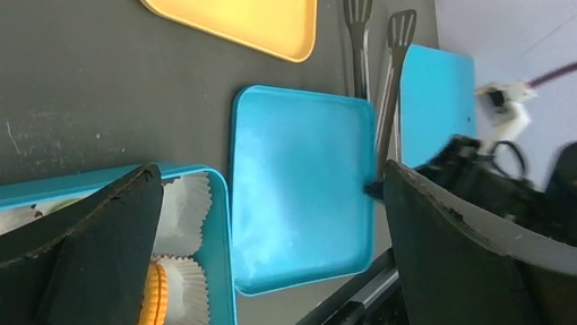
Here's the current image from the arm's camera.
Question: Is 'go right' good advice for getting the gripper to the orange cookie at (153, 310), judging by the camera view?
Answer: No.

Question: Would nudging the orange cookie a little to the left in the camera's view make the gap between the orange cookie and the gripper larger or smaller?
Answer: Larger.

